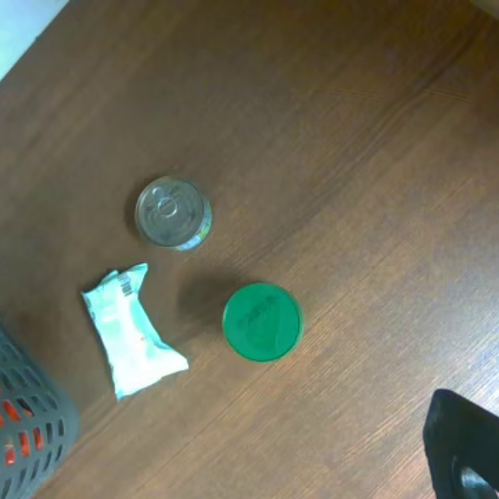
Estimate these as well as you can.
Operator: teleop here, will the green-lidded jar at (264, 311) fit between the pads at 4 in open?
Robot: Yep.
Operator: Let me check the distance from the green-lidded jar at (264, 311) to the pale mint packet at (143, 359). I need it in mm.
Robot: 147 mm.
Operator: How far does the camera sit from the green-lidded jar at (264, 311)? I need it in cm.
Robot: 37.6 cm.
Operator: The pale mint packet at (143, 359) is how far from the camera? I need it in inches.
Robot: 17.8 in.
